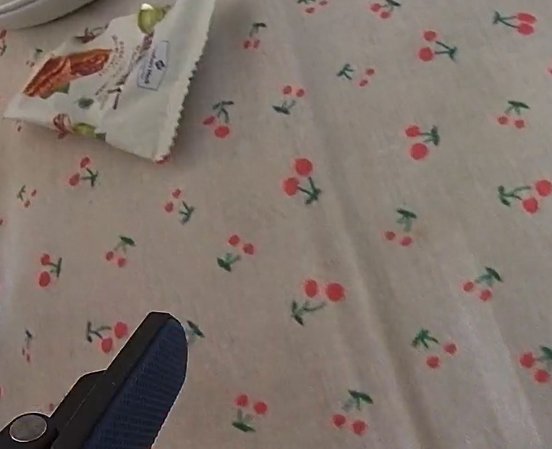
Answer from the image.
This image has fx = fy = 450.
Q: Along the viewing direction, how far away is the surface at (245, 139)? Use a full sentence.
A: Looking through the camera, the surface at (245, 139) is about 7.4 in away.
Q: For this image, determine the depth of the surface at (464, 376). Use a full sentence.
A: The z-distance from the camera to the surface at (464, 376) is 5.4 in.
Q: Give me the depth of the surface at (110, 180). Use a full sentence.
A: From the viewpoint of this photo, the surface at (110, 180) is 7.9 in away.
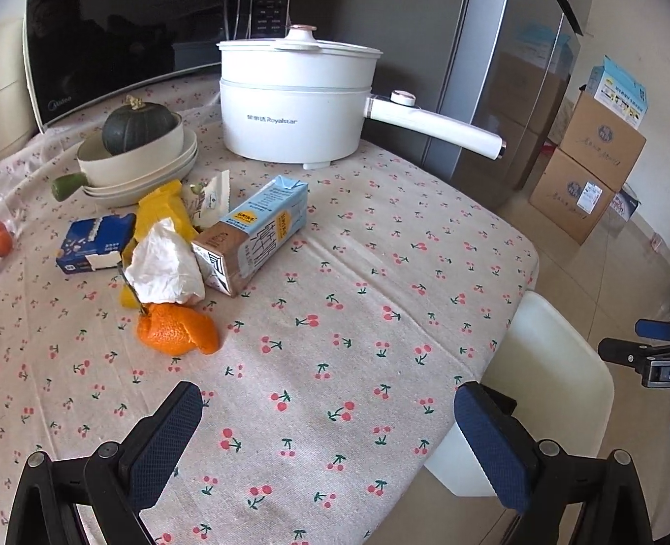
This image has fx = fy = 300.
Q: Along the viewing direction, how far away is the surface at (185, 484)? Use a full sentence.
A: Looking through the camera, the surface at (185, 484) is about 5.4 in away.
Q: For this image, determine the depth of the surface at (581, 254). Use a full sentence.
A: The z-distance from the camera to the surface at (581, 254) is 37.3 in.
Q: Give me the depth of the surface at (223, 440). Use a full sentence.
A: From the viewpoint of this photo, the surface at (223, 440) is 6.3 in away.
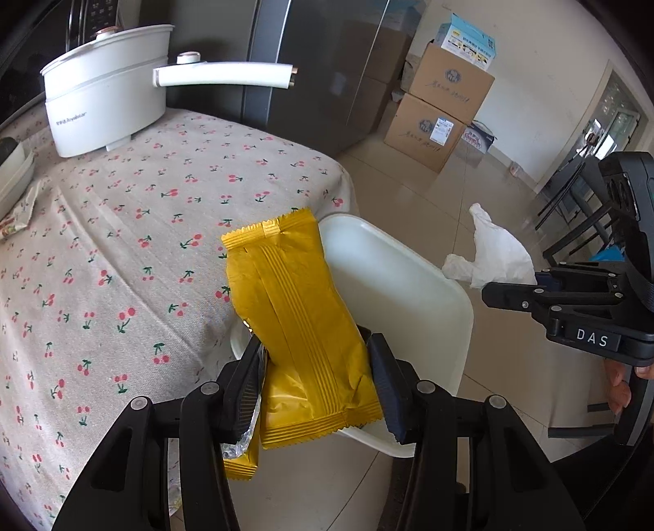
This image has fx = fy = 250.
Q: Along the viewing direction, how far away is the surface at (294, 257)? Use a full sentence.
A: Looking through the camera, the surface at (294, 257) is about 4.5 in away.
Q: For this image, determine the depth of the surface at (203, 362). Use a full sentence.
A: The z-distance from the camera to the surface at (203, 362) is 5.6 in.
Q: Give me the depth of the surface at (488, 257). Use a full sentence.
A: From the viewpoint of this photo, the surface at (488, 257) is 6.0 in away.
